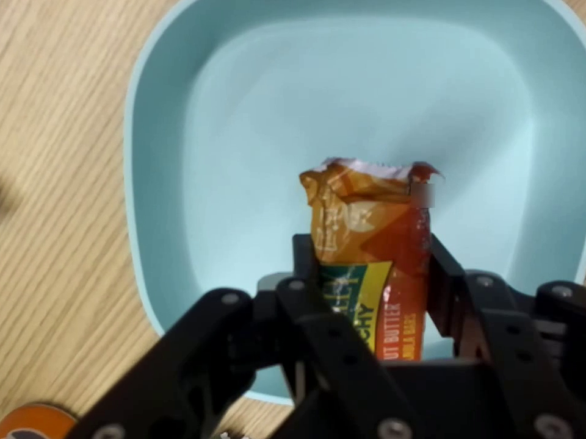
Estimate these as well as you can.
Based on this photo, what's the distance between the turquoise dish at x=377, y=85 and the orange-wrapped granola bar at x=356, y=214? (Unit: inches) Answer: approx. 3.2 in
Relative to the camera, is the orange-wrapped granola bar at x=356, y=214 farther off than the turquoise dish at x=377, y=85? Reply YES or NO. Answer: NO
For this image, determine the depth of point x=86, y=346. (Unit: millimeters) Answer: approx. 244 mm
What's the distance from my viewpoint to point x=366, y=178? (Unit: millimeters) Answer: approx. 148 mm
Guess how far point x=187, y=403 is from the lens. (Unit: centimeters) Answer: approx. 8.8 cm
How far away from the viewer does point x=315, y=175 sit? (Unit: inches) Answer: approx. 6.0 in
